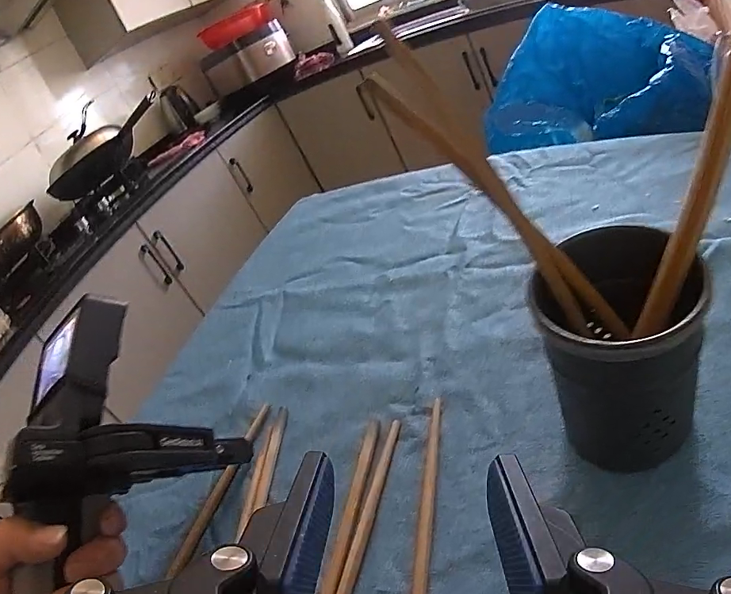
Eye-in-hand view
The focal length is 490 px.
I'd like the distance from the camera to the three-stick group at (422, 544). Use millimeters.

Around 228 mm.

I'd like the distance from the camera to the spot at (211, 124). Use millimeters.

Around 1615 mm.

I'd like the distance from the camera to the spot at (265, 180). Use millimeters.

Around 1574 mm.

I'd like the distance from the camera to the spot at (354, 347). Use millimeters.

Around 388 mm.

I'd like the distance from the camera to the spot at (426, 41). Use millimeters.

Around 1325 mm.

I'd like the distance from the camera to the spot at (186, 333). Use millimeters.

Around 1241 mm.

